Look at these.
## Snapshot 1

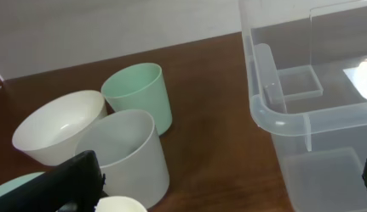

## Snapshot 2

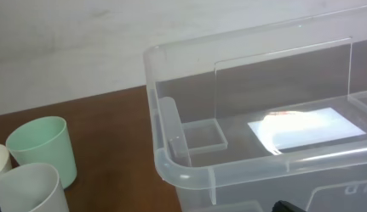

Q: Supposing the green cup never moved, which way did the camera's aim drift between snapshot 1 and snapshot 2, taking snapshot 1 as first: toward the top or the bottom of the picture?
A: the top
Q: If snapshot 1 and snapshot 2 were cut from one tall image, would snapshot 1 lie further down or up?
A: down
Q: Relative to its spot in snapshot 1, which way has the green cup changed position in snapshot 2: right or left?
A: left
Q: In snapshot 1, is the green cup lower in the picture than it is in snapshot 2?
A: no
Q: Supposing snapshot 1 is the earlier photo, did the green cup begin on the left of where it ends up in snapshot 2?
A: no
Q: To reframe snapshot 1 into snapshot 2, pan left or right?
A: right
